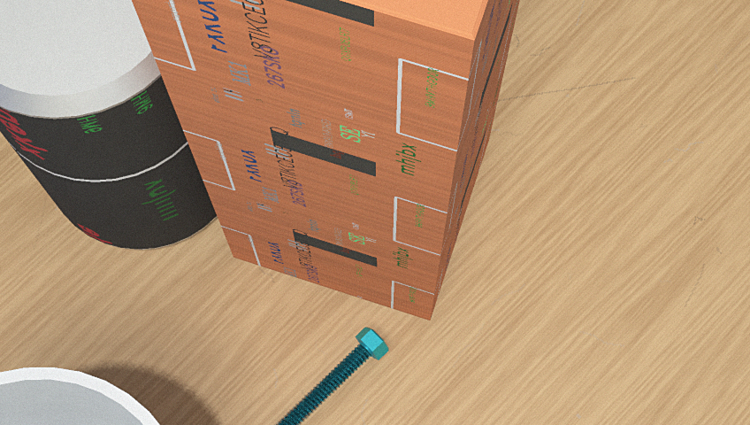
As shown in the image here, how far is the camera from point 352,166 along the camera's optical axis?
0.979 feet

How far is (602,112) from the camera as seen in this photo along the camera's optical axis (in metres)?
0.438

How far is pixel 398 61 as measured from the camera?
0.235 metres

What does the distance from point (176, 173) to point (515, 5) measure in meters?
0.111

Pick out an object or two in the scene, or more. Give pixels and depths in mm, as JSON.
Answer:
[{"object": "bolt", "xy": [339, 374], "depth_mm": 403}]

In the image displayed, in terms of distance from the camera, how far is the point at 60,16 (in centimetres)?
31.5

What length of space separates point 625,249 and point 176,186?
0.149m

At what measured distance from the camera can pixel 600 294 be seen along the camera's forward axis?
41.8 cm

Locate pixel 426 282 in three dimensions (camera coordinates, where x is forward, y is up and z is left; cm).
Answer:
(37.3, -2.0, -1.5)

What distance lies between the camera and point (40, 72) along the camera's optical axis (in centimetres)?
31.0

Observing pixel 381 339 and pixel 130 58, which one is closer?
pixel 130 58

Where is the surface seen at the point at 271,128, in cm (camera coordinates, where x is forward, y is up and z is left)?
(29.2, 1.9, 2.3)

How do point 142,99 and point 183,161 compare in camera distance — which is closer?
point 142,99

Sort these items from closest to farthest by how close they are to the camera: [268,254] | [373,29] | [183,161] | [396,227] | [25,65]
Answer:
[373,29]
[25,65]
[396,227]
[183,161]
[268,254]

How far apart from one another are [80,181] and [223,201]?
40 millimetres

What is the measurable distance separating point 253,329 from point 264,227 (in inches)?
2.07

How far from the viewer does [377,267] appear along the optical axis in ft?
1.230

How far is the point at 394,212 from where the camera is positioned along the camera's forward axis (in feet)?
1.050
